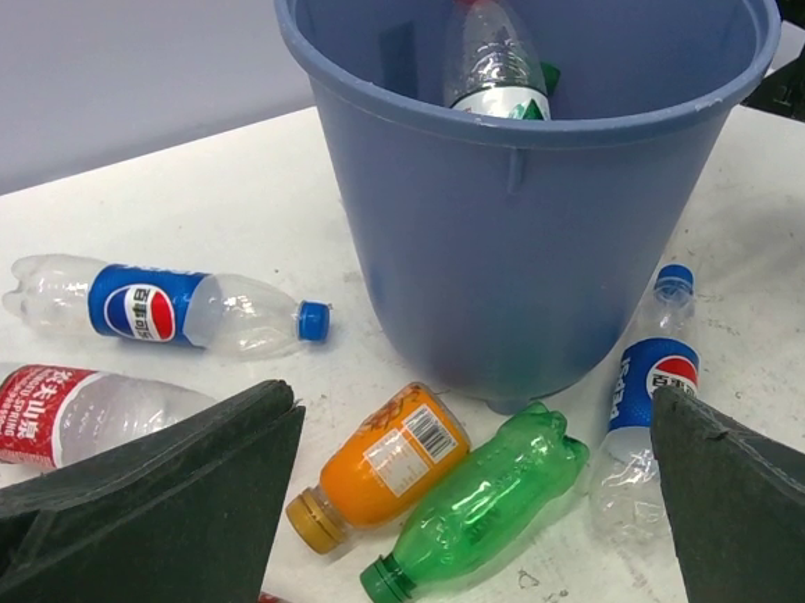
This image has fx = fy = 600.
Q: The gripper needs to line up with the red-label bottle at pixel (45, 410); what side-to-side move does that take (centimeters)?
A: 28.7 centimeters left
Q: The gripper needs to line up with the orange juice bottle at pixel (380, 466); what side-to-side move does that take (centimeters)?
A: 6.4 centimeters left
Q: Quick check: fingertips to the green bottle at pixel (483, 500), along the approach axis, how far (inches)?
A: About 2.7 inches
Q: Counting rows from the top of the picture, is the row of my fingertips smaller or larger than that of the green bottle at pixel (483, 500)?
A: Smaller
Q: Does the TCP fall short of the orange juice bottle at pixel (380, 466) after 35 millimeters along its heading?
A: Yes
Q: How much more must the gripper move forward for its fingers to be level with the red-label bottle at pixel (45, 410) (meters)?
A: About 0.118 meters
